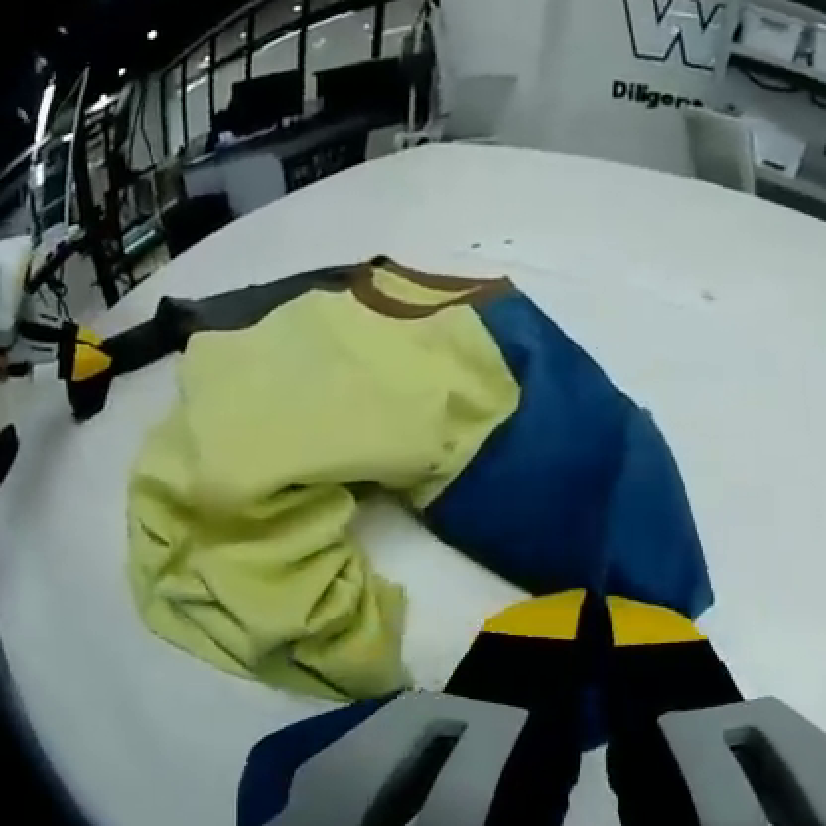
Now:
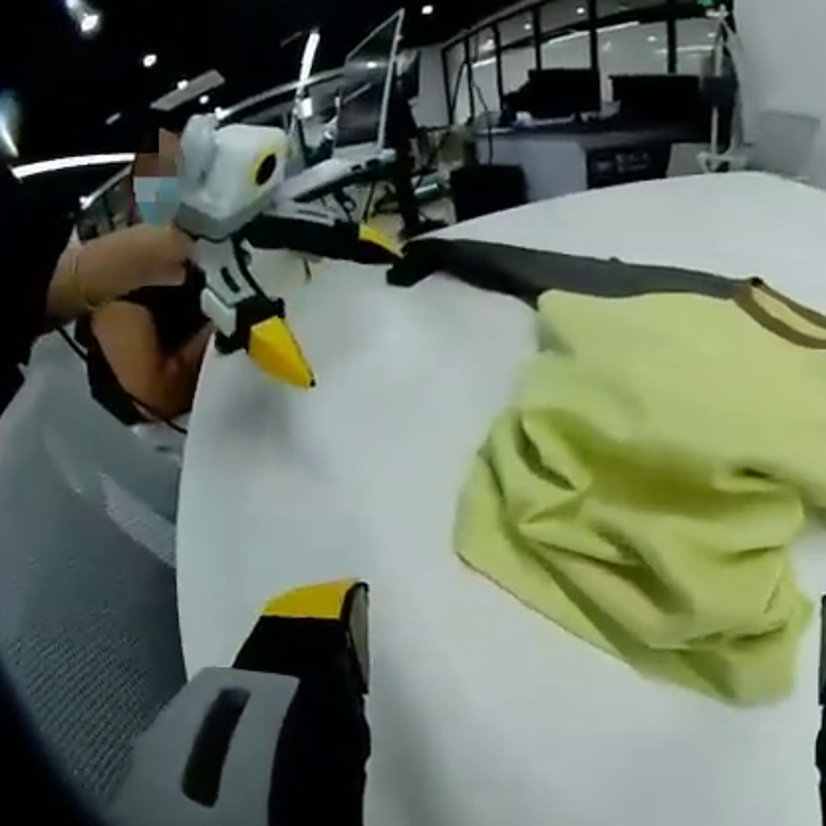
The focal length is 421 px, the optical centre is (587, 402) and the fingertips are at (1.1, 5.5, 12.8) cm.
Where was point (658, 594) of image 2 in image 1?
[237, 621]
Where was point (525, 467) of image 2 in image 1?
[144, 534]
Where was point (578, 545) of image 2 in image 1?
[186, 593]
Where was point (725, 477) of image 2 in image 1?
[256, 503]
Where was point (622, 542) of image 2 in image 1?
[205, 583]
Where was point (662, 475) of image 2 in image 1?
[220, 513]
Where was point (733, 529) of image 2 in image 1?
[283, 542]
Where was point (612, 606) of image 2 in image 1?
[223, 638]
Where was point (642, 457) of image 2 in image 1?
[202, 502]
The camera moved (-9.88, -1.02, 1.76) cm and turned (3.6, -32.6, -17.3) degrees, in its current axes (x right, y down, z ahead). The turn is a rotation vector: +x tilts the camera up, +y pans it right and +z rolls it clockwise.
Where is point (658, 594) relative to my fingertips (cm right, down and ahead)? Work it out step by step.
Same point in image 1: (237, 621)
Lens distortion: too large to triangulate
Estimated depth: about 14.3 cm
Right of the camera: about 2.6 cm
Down from the camera: about 7.1 cm
From the fingertips = (right, down, depth) - fingertips = (2.6, 7.1, 14.3) - (1.1, 5.5, 12.8) = (1.5, 1.6, 1.5) cm
Would closing now pinch that exact spot? no
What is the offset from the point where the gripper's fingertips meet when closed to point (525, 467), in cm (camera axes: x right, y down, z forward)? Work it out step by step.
Same point in image 1: (144, 534)
Lens distortion: too large to triangulate
Estimated depth: about 17.5 cm
Right of the camera = (x - centre x) * depth / focal length = (525 - 587) * 17.5 / 421 = -2.6 cm
Down from the camera = (y - centre y) * depth / focal length = (467 - 402) * 17.5 / 421 = 2.7 cm
From the fingertips = (right, down, depth) - fingertips = (-2.6, 2.7, 17.5) - (1.1, 5.5, 12.8) = (-3.7, -2.8, 4.7) cm
Would closing now pinch that exact spot? no
